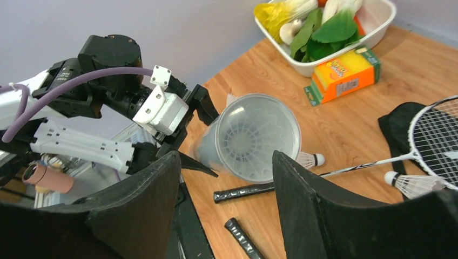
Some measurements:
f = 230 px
(1) Scanning the photo from its right edge to its left, does the centre come after or before the feathery white shuttlecock located at (414, 185)?
Solution: after
(2) Suppose the image is a map with north at the top. Is the racket handle located at (233, 226) north of the feathery white shuttlecock located at (414, 185)?
Solution: no
(3) Which direction, left or right from the camera's perspective, does the feathery white shuttlecock located at (414, 185) travel if someone pushes it directly away from the racket handle located at (233, 226)?
Solution: right
